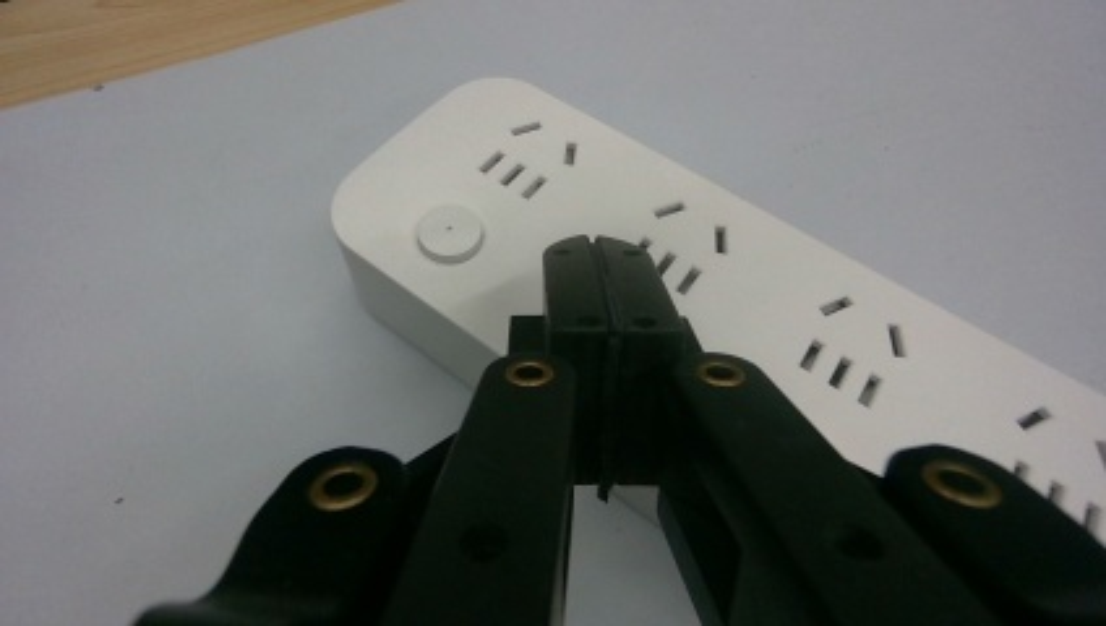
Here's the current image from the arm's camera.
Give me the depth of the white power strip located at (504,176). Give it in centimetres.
13.6 cm
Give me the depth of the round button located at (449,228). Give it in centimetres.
12.6 cm
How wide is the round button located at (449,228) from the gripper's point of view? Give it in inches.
0.5 in
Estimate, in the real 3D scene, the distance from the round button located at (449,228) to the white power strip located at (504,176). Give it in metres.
0.021 m
